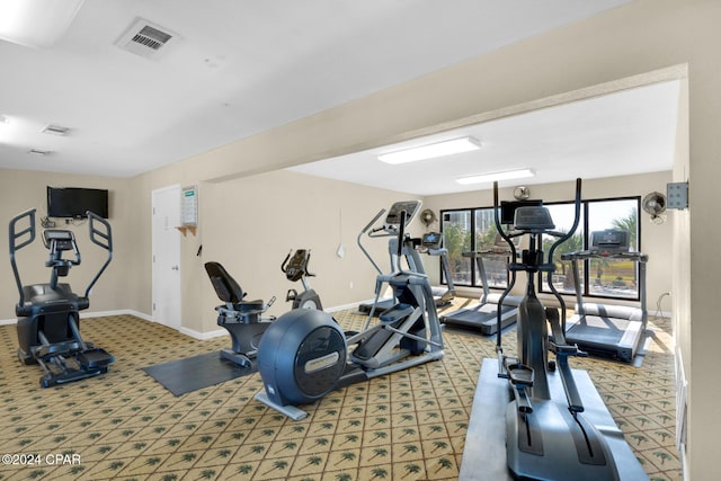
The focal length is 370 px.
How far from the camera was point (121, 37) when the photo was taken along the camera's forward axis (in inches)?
88.6

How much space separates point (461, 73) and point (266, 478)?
2.86 meters

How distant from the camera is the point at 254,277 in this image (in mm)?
5719

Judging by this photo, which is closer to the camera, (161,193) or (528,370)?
(528,370)

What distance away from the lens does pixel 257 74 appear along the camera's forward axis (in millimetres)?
2768

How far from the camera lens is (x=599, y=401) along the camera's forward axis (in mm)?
2982

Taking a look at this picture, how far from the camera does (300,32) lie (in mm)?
2205

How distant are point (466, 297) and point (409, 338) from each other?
15.1ft

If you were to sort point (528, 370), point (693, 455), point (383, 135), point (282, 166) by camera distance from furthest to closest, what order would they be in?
point (282, 166) → point (383, 135) → point (528, 370) → point (693, 455)

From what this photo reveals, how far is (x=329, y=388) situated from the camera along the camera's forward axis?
311 centimetres

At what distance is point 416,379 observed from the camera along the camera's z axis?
3.68 metres

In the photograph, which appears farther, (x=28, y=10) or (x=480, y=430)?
(x=480, y=430)

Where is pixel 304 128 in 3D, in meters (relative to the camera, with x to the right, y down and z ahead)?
(-0.55, -1.11, 3.66)

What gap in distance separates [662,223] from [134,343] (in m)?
8.61

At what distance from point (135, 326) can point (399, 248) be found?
4.72 m

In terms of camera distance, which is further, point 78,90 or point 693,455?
point 78,90

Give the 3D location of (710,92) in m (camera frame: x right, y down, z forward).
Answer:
(1.57, -0.66, 1.66)

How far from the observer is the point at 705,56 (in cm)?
169

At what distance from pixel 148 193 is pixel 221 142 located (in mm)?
2735

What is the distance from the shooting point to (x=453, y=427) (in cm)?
268

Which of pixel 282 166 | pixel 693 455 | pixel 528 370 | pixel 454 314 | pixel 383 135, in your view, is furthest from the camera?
pixel 454 314

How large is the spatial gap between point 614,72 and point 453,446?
7.91 feet

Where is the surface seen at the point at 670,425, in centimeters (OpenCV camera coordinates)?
(228, 136, 271)
